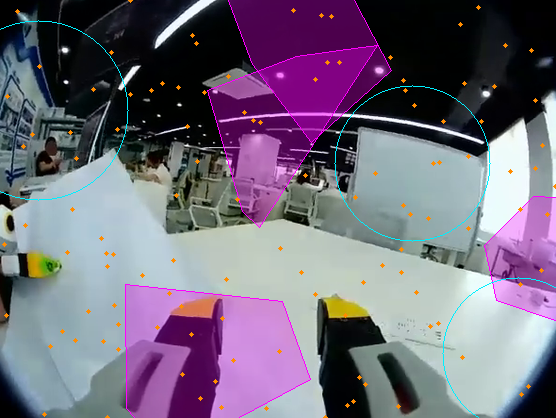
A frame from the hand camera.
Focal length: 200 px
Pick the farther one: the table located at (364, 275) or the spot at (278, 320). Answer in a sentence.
Of the table located at (364, 275) and the spot at (278, 320), the one with the larger depth is the table located at (364, 275).
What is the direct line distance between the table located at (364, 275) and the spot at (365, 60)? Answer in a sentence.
The table located at (364, 275) and the spot at (365, 60) sit about 2.89 metres from each other.
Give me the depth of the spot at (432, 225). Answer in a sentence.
The camera's distance to the spot at (432, 225) comes out to 0.89 metres.
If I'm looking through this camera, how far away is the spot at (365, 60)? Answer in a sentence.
The spot at (365, 60) sits 2.00 metres from the camera.
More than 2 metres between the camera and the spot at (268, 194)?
Yes.
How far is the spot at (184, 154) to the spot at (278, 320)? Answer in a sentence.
The estimated distance from the spot at (278, 320) to the spot at (184, 154) is 5.40 metres.
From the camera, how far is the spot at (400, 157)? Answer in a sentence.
The camera sees the spot at (400, 157) at a depth of 0.96 metres.
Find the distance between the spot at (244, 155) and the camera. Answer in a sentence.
In this image, the depth of the spot at (244, 155) is roughly 4.85 metres.
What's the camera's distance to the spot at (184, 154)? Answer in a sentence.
The range from the camera to the spot at (184, 154) is 4.77 metres.
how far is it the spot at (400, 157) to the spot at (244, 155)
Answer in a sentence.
As the crow flies, the spot at (400, 157) to the spot at (244, 155) is 4.32 metres.
